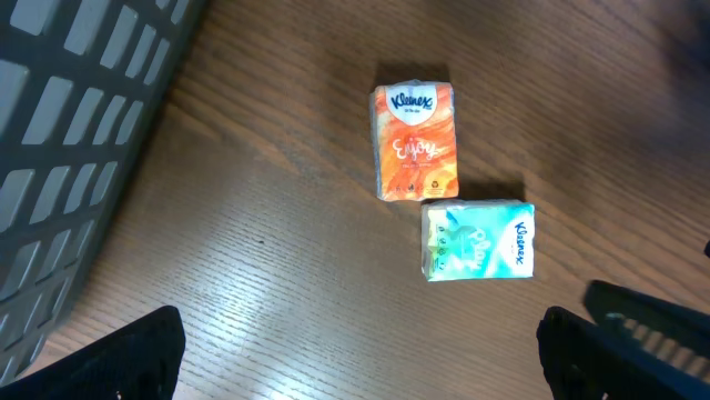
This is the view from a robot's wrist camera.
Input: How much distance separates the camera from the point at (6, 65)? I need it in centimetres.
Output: about 10.6 centimetres
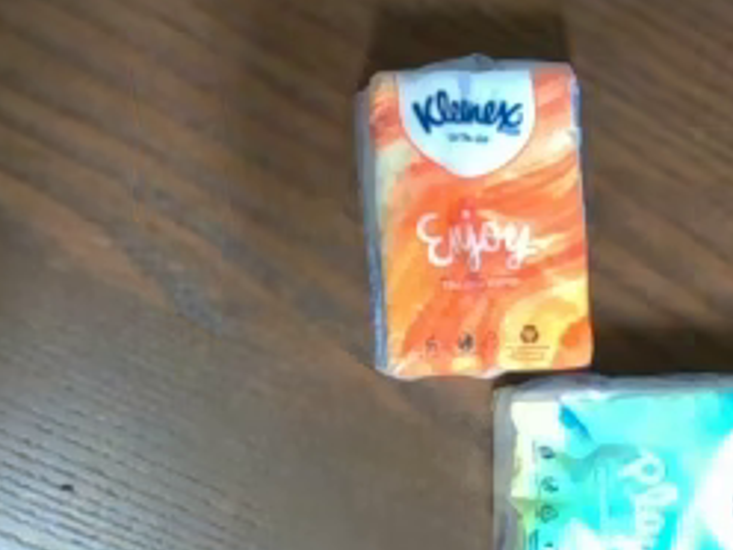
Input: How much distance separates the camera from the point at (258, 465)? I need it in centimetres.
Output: about 25.6 centimetres
